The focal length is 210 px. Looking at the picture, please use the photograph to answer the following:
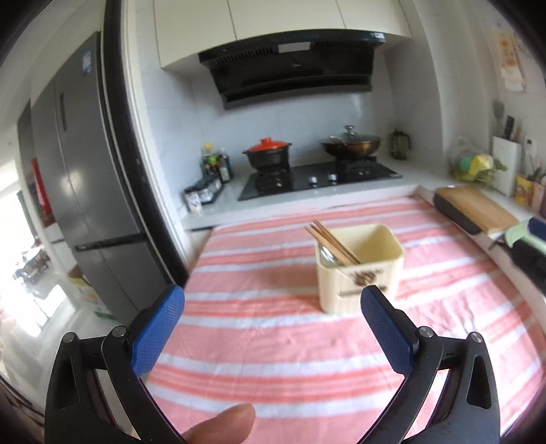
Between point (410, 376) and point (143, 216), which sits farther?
point (143, 216)

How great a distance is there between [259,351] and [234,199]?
0.687 m

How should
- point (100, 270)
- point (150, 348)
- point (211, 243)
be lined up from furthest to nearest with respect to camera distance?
point (100, 270)
point (211, 243)
point (150, 348)

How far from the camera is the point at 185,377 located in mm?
297

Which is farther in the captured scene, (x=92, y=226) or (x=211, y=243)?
(x=92, y=226)

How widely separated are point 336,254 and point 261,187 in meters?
0.645

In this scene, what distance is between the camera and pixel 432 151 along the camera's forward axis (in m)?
0.793

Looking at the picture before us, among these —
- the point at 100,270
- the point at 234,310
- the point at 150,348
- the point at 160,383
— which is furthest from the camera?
the point at 100,270

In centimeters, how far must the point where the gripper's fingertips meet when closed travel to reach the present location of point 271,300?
34.4

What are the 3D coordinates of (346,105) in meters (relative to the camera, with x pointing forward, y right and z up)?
(1.076, 0.462, 0.740)

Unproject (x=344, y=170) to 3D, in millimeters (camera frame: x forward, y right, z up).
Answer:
(966, 357, 274)

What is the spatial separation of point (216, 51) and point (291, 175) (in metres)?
0.734

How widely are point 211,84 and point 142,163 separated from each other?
75.7cm

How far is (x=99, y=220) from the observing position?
31.39 inches

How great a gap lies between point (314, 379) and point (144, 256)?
0.905 metres

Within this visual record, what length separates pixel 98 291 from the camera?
3.543ft

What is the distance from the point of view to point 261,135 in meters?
1.199

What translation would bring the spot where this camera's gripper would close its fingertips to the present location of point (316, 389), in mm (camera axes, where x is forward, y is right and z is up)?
(125, 71, -224)

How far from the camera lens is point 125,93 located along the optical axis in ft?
1.698

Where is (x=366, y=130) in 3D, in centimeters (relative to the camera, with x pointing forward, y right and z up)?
(113.6, 59.9, 60.0)

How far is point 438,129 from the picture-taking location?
691 mm

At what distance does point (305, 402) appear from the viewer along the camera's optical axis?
0.238m

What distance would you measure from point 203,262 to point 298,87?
1.012 meters

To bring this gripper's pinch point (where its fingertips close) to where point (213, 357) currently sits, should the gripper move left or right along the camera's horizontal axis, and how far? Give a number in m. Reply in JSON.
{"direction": "left", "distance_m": 0.112}

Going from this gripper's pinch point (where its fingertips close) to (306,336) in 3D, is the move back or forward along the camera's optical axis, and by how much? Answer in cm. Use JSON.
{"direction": "forward", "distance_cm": 22.3}

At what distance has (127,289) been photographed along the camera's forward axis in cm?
101.1

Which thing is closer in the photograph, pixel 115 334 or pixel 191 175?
pixel 115 334
